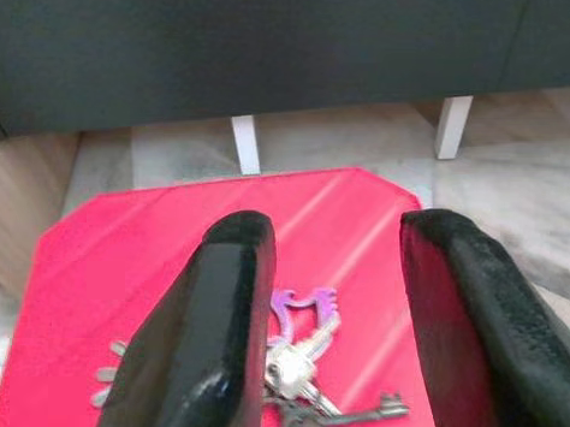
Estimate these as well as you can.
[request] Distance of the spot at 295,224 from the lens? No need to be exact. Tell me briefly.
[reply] In this image, the depth of the spot at 295,224 is roughly 326 mm.
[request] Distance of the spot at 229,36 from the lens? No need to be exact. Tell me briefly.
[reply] In this image, the depth of the spot at 229,36 is roughly 659 mm.
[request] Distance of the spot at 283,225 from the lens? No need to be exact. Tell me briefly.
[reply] In this image, the depth of the spot at 283,225 is roughly 326 mm.
